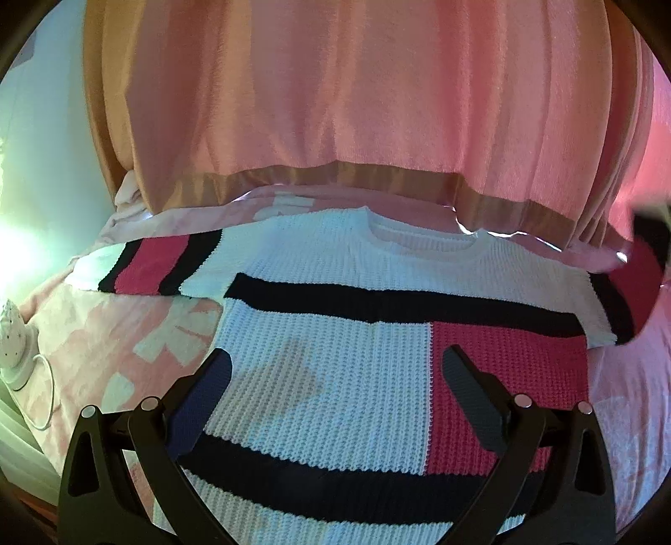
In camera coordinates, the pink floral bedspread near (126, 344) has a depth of 23.3 cm.
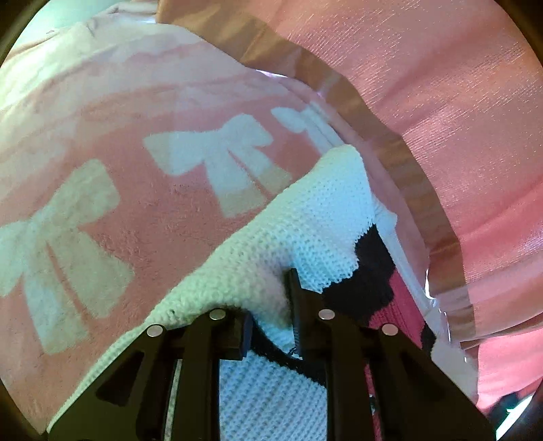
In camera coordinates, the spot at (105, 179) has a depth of 9.6 cm.
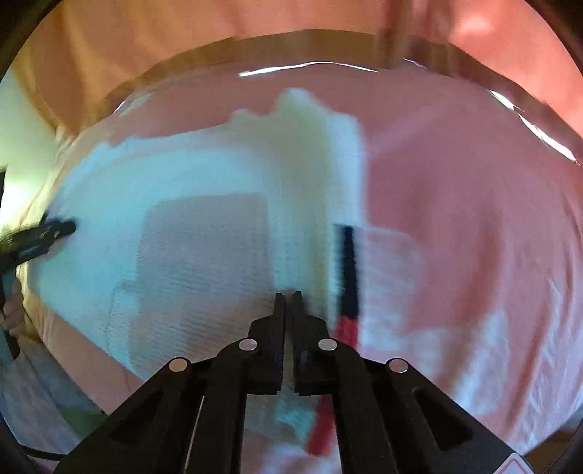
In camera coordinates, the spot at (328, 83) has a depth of 27.9 cm.
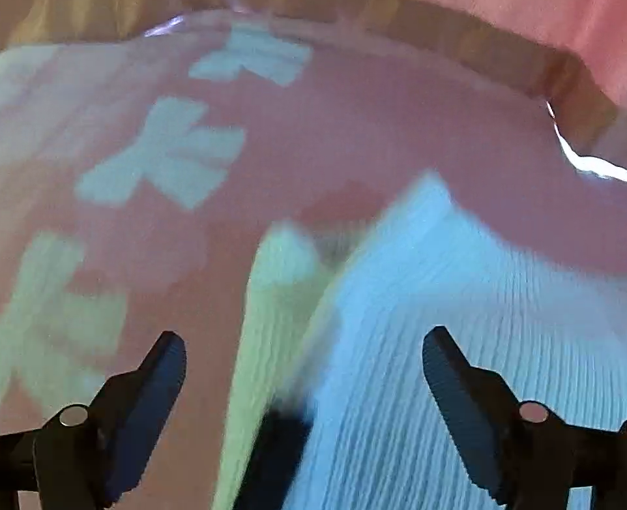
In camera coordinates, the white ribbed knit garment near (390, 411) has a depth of 18.3 cm.
